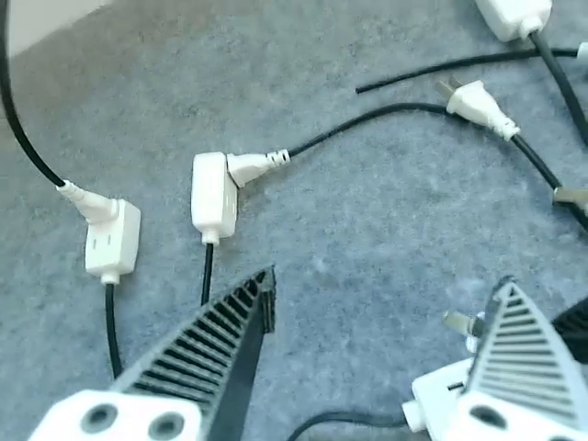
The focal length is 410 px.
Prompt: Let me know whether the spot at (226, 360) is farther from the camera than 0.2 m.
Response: no

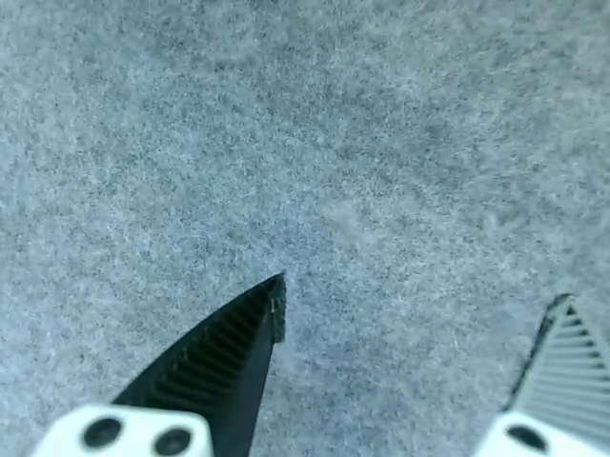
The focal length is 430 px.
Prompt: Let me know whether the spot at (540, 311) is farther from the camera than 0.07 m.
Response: yes

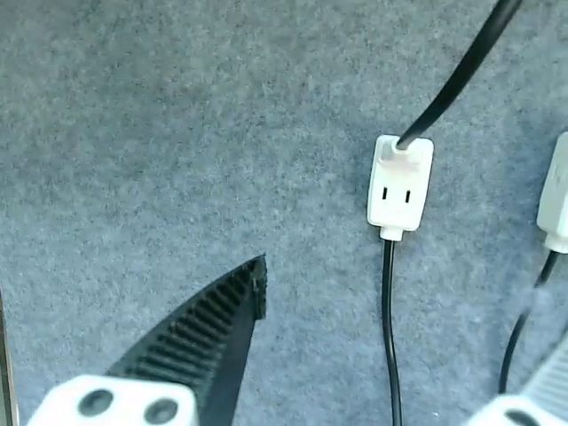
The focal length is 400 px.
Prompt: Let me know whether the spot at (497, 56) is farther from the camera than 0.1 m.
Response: yes

